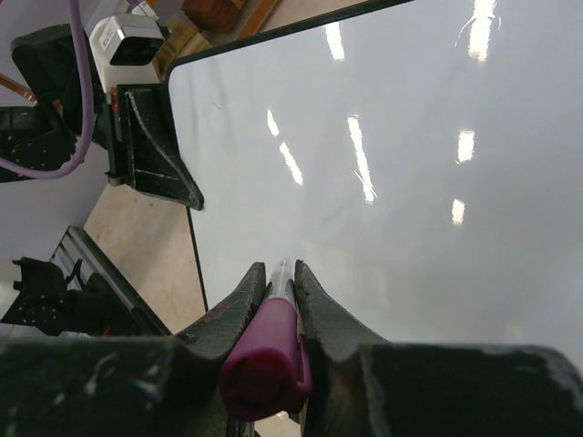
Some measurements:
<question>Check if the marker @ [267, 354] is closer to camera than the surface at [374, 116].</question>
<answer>Yes</answer>
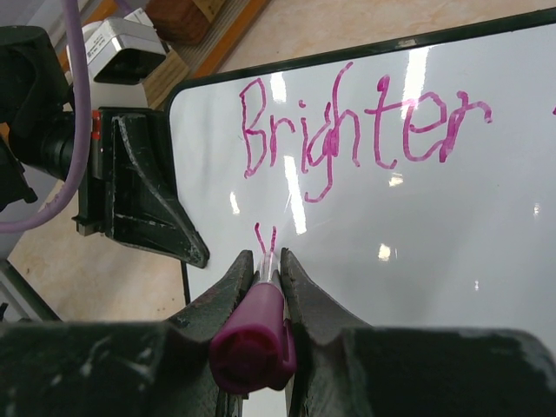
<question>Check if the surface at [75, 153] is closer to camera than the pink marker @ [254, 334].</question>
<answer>No</answer>
